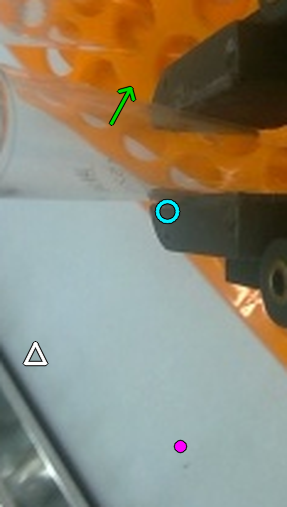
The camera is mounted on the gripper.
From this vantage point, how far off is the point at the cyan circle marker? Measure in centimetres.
9.4 centimeters

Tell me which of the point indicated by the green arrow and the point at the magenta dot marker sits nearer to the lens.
The point indicated by the green arrow

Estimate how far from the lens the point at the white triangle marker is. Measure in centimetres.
28.8 centimeters

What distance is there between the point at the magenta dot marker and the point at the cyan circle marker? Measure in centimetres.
16.1 centimeters

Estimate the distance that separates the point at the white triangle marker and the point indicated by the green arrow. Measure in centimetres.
17.5 centimeters

